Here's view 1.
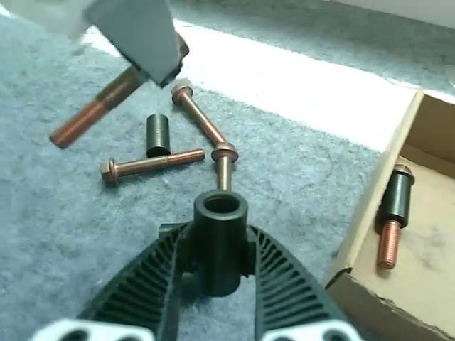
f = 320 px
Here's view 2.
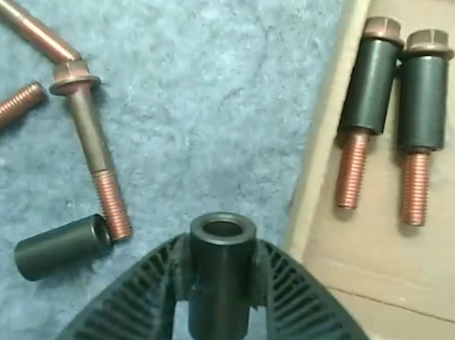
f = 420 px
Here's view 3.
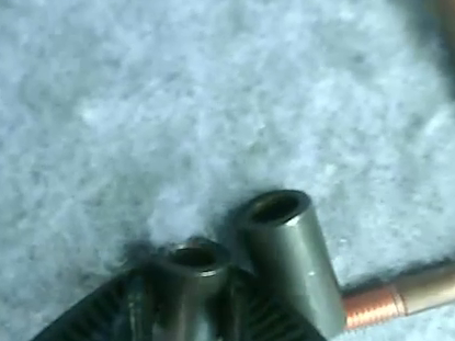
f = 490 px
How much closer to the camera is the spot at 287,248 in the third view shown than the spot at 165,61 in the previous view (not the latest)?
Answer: 78 millimeters
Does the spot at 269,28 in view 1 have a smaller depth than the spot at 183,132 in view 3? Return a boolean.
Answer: False
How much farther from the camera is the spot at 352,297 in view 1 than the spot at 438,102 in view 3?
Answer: 41 millimeters
